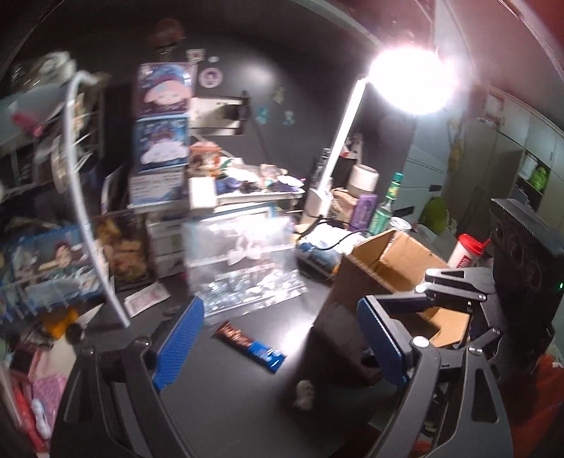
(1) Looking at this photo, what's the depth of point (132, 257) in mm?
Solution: Approx. 323 mm.
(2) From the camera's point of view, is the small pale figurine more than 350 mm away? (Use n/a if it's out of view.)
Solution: No.
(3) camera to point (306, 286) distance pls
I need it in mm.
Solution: Approx. 449 mm.
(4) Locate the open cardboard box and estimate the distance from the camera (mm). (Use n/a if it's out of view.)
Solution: (394, 260), 359 mm
